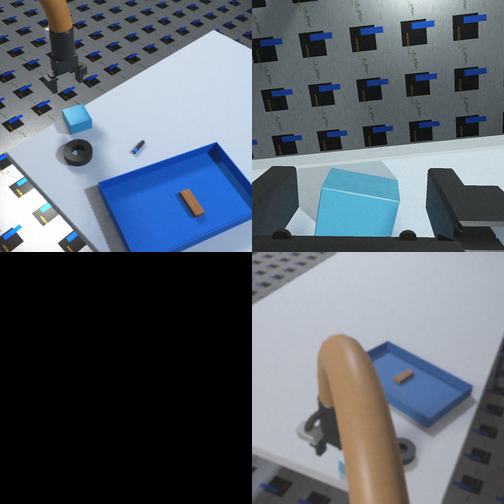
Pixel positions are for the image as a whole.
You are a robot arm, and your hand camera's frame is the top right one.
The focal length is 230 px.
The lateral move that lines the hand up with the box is 9 mm left.
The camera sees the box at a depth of 171 mm.
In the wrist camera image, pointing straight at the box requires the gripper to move down.
